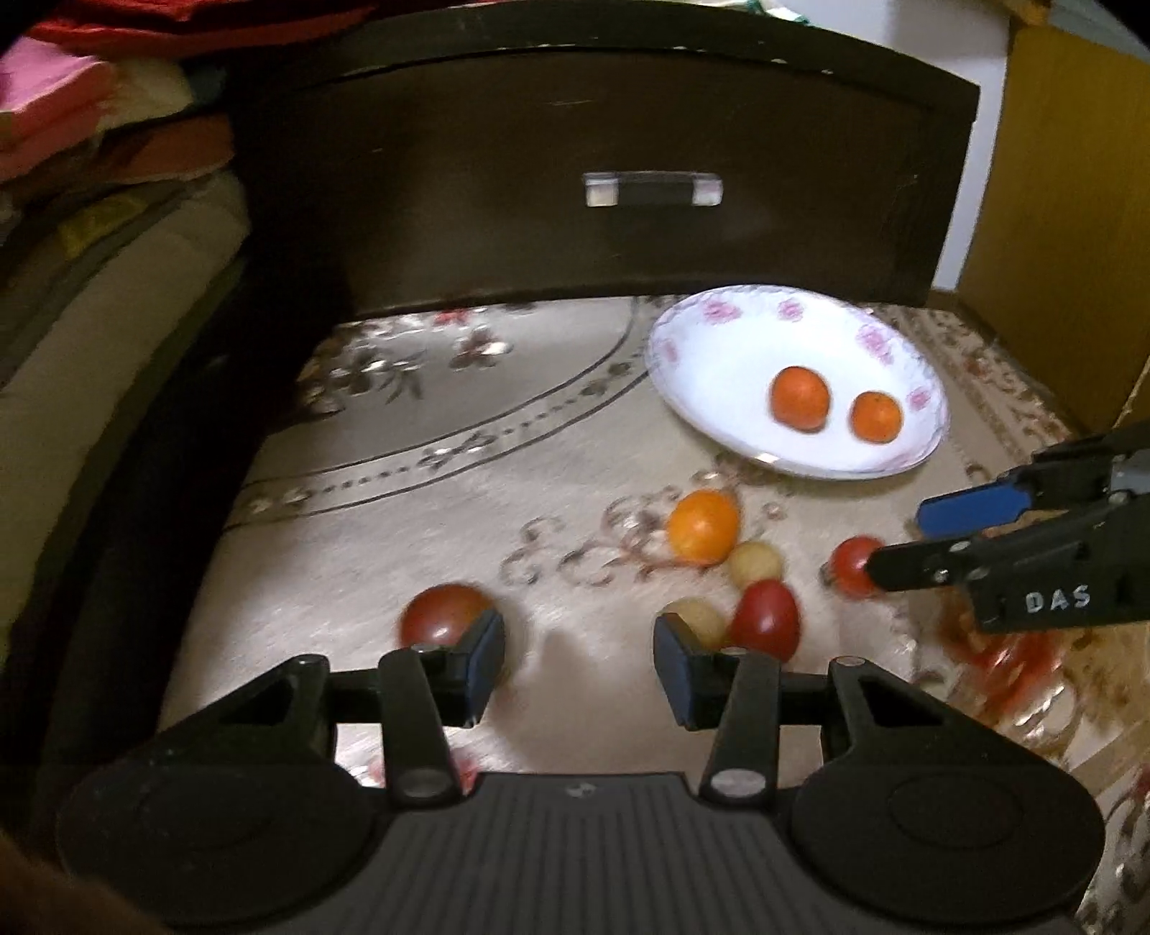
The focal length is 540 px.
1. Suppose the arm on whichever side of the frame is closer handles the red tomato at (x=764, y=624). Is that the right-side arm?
Yes.
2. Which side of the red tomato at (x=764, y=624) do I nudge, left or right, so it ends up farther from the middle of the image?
Left.
